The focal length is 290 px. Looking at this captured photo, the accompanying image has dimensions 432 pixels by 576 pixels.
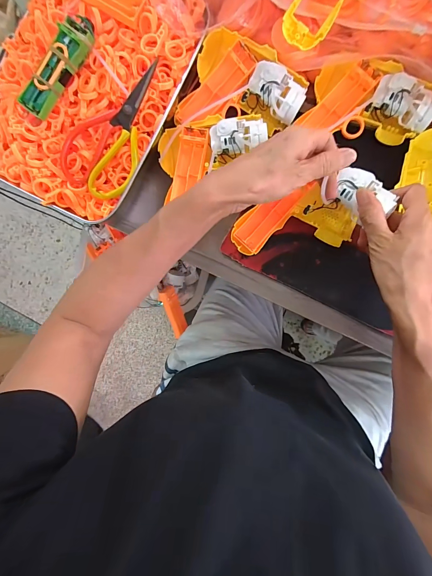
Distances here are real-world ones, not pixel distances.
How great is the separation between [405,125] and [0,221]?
4.684ft

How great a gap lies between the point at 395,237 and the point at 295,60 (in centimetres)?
24.2

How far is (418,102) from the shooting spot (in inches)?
12.11

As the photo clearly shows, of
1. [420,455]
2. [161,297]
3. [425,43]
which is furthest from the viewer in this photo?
[161,297]

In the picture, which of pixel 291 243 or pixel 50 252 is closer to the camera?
pixel 291 243

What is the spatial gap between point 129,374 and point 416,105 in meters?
1.098

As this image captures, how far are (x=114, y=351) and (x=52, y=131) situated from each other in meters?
0.898

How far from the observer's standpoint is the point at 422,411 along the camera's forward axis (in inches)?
10.35

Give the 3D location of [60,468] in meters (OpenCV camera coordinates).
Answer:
(-0.096, 0.112, 0.177)

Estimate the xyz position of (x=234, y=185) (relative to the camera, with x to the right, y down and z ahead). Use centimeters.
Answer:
(1.5, -8.4, 23.3)

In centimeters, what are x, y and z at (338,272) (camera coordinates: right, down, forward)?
(15.0, -1.8, 34.9)

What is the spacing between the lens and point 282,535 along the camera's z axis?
17.0cm

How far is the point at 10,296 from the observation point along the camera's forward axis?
1.181 m

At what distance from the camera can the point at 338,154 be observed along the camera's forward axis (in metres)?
0.254

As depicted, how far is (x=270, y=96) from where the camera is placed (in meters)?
0.336

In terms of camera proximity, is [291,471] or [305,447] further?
[305,447]

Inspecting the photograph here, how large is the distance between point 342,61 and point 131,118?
0.259 m

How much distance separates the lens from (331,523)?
185 mm

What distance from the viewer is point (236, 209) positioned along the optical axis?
267 millimetres

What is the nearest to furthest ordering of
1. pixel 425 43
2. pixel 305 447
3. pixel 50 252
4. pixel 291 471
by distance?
pixel 291 471 → pixel 305 447 → pixel 425 43 → pixel 50 252

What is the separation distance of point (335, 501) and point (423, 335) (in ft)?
0.509

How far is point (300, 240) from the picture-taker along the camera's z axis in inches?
14.27

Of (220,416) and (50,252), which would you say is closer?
(220,416)
